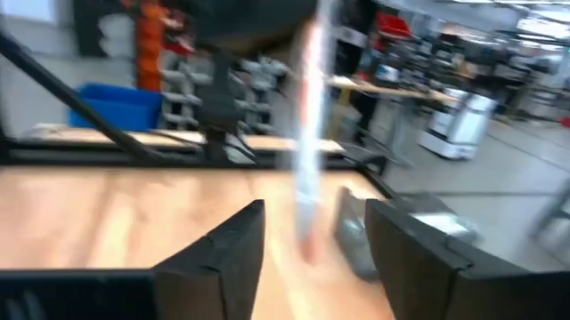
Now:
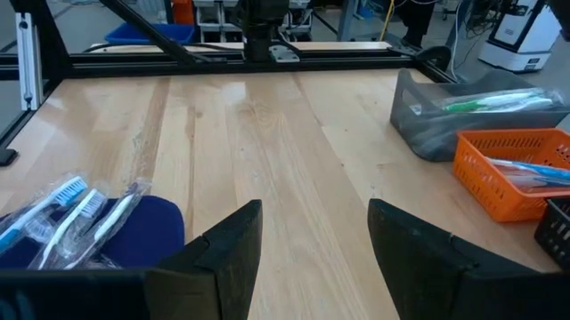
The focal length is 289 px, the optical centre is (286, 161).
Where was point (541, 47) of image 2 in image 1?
[468, 140]
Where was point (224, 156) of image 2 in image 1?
hidden
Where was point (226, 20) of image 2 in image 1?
[193, 93]
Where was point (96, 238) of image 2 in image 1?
out of view
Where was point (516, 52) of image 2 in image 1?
[448, 141]
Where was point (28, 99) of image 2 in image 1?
out of view
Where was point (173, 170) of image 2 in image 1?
hidden
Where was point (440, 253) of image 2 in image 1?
on the gripper
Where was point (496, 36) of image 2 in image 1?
[431, 127]
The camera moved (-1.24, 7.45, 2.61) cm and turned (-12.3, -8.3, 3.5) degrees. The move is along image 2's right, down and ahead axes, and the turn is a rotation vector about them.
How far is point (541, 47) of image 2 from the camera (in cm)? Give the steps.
Same point in image 1: (468, 140)
Lens distortion: small
Without the rotation = (468, 140) rotated by (12.3, 8.3, -3.5) degrees = (540, 55)
Disparity in y = 55 - 47 = 8 px, too small to triangulate
Depth by eye ≈ 293.2 cm
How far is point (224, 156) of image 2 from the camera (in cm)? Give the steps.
Same point in image 1: hidden, so can't triangulate
Depth by eye ≈ 37.8 cm
